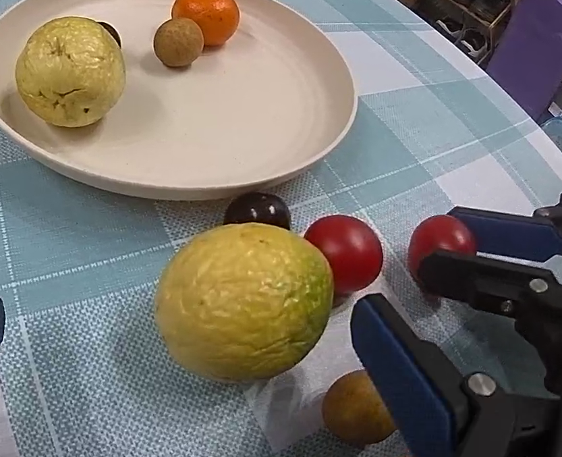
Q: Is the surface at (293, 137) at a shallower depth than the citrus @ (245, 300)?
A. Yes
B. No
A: B. No
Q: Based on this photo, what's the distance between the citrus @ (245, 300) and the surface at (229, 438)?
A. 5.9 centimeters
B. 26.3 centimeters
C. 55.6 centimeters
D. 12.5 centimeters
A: A. 5.9 centimeters
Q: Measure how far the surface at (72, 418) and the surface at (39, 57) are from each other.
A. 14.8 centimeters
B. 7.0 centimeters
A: A. 14.8 centimeters
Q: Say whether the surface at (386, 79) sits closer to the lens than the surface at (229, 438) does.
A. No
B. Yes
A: A. No
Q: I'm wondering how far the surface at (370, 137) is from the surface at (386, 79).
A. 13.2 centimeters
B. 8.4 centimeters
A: B. 8.4 centimeters
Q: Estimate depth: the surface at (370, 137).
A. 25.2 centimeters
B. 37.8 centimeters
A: A. 25.2 centimeters
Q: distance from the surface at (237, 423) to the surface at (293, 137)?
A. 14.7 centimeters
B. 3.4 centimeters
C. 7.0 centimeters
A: A. 14.7 centimeters
